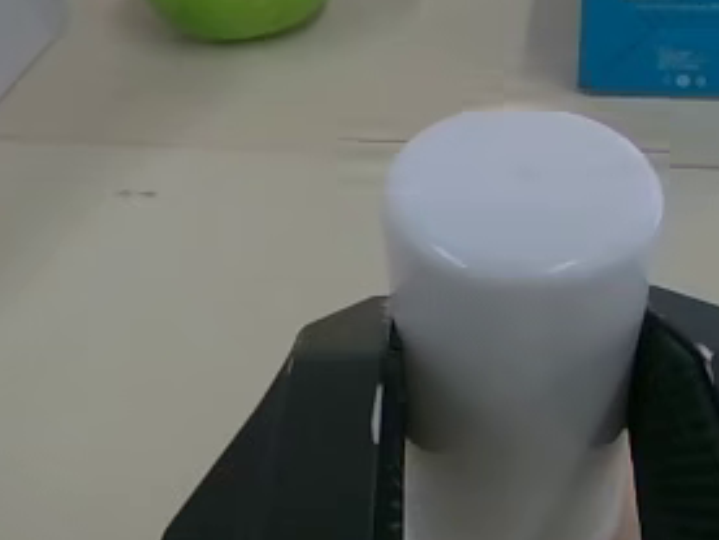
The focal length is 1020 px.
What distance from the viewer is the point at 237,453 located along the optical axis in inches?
2.94

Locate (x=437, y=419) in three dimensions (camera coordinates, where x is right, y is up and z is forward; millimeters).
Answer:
(7, -13, 93)

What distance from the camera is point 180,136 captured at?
0.960 feet

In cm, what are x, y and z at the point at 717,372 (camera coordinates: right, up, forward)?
(2.7, -0.8, 7.5)

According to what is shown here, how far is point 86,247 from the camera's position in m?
0.258

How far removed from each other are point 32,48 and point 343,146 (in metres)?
0.118

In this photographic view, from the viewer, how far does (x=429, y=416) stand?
0.093 meters

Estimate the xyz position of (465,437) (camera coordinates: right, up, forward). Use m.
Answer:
(0.010, -0.015, 0.092)

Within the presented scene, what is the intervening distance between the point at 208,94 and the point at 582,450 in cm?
23.4

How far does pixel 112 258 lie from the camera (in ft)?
0.835

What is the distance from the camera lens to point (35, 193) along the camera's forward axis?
27.8cm

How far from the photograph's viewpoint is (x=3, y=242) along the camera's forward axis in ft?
0.865

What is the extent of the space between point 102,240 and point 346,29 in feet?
0.376

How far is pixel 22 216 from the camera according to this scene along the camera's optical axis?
27.2 cm

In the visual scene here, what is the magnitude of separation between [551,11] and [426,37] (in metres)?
0.042

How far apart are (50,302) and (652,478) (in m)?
0.186

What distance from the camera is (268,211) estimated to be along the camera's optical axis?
26.2 cm
